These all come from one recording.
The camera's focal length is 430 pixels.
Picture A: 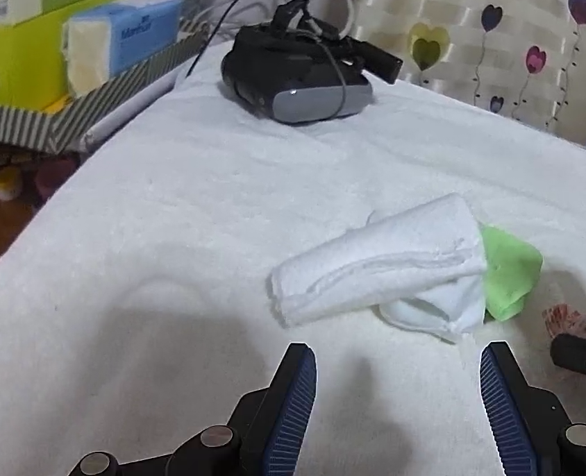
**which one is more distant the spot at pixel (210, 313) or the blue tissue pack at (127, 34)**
The blue tissue pack at (127, 34)

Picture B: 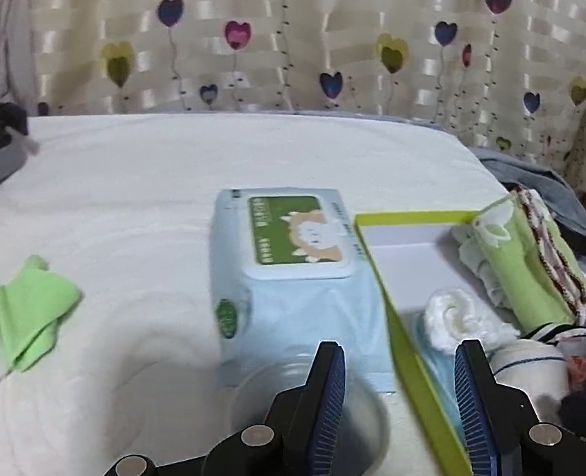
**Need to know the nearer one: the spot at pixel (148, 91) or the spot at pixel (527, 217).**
The spot at pixel (527, 217)

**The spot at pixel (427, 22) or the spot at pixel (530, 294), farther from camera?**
The spot at pixel (427, 22)

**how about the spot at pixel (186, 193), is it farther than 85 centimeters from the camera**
No

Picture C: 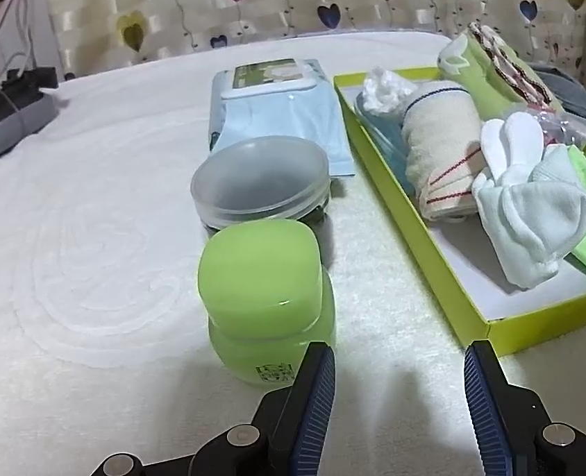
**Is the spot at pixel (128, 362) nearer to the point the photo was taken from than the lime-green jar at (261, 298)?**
No

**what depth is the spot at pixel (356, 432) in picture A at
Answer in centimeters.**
Approximately 17.2 centimeters

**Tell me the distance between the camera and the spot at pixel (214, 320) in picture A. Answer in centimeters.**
Approximately 21.0 centimeters

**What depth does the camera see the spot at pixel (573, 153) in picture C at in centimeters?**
Approximately 21.5 centimeters

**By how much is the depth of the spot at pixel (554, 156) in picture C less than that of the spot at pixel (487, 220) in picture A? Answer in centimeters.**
13.9 centimeters

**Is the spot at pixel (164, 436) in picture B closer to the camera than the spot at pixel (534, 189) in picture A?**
Yes

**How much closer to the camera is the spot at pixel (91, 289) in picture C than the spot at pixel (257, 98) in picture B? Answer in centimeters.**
48.5 centimeters

